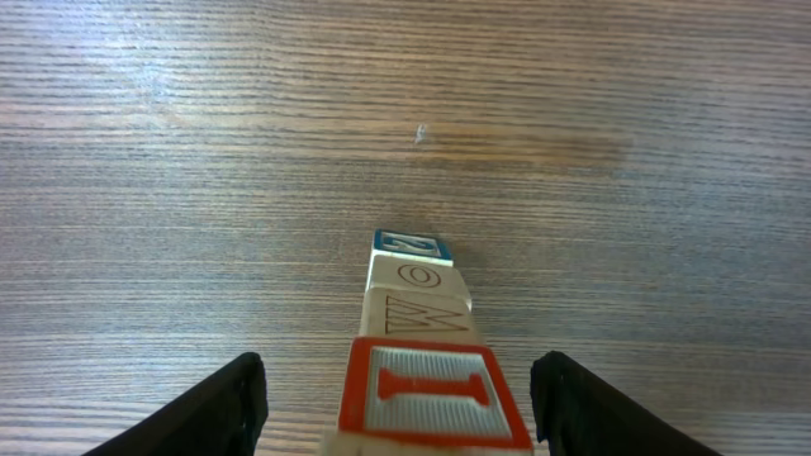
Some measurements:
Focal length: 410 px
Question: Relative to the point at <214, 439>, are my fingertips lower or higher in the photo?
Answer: In the photo, the fingertips appear higher than the point at <214, 439>.

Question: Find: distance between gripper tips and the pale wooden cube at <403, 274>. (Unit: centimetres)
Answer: About 4 centimetres from the pale wooden cube at <403, 274>.

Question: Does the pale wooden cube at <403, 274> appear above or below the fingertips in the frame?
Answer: In the frame, the pale wooden cube at <403, 274> is above the fingertips.

